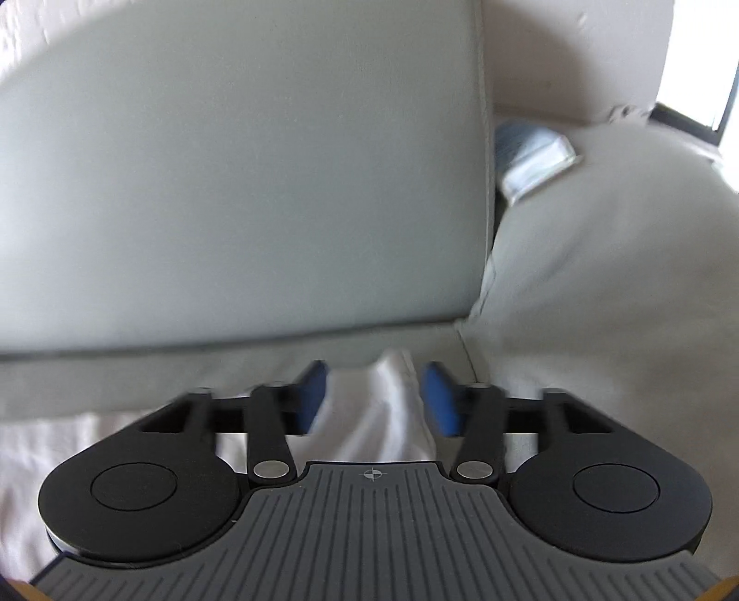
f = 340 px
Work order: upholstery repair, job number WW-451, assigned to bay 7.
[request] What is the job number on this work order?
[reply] The job number is WW-451.
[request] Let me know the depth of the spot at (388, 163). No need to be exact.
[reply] It's about 219 millimeters away.
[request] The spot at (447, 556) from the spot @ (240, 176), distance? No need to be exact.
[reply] Roughly 229 millimeters.
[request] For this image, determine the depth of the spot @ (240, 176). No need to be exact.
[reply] I'd estimate 207 millimeters.
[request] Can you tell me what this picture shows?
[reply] A black and grey gripper with blue-tipped fingers is in front of a grey padded seat, with some pale cloth lying on it and a small blue and white item tucked beside a cushion.
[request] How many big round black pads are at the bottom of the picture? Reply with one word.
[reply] Two
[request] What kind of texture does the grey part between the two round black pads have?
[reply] It is covered in parallel ridges running along its length.
